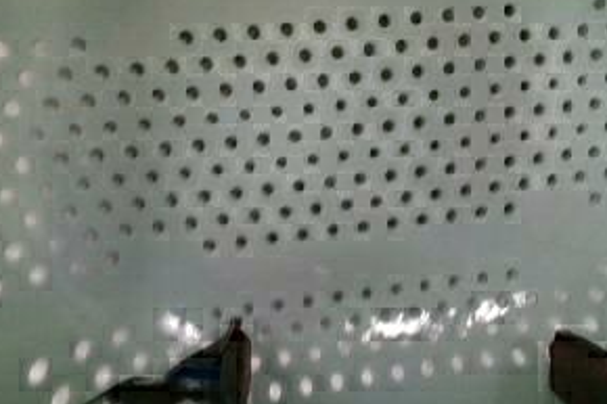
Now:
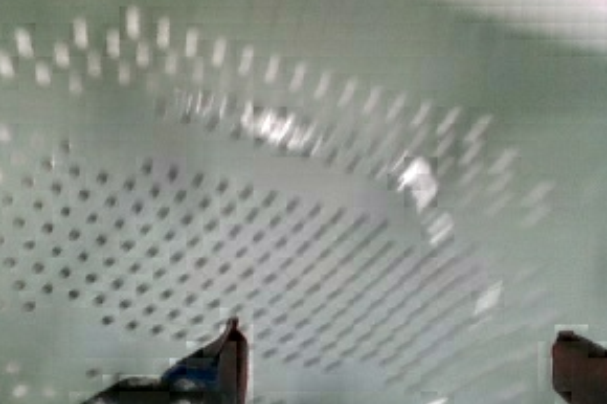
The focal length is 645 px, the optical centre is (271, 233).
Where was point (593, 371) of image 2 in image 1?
on the gripper
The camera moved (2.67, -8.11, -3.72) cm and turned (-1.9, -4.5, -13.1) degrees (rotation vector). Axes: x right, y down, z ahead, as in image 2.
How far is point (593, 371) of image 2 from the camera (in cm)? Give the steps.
Match in image 1: it moves with the camera, so can't triangulate
Depth by eye ≈ 15.0 cm
